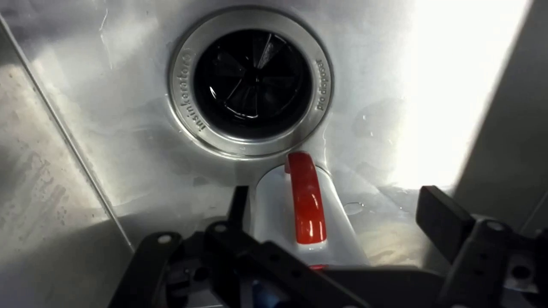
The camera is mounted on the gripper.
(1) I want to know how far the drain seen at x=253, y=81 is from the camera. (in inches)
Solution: The distance from the camera to the drain seen at x=253, y=81 is 9.6in.
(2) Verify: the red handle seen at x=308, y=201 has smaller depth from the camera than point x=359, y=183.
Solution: yes
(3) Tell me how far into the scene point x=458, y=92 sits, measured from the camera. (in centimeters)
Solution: The camera is separated from point x=458, y=92 by 23.5cm.
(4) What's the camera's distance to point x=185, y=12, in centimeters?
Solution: Point x=185, y=12 appears at a camera distance of 19.1cm.
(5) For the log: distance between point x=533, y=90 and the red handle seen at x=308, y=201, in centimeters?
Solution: The direct distance between point x=533, y=90 and the red handle seen at x=308, y=201 works out to 20.0cm.
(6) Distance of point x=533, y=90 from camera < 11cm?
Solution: no
